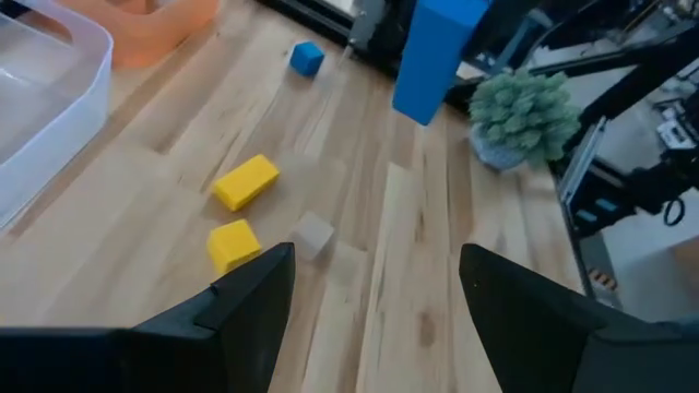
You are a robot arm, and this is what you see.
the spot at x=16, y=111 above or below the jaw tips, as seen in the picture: above
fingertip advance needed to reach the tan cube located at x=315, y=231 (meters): 0.190
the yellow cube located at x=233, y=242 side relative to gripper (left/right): left
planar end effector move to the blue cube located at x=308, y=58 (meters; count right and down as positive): [-0.069, -0.072]
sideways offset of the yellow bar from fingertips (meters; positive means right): -0.110
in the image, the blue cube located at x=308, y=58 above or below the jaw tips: above
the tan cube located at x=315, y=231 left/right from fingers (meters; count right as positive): -0.043
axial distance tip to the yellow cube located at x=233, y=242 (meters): 0.151
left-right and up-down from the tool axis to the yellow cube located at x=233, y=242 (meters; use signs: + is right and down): [-0.103, 0.070]
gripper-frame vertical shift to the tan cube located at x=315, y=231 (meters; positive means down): 0.079
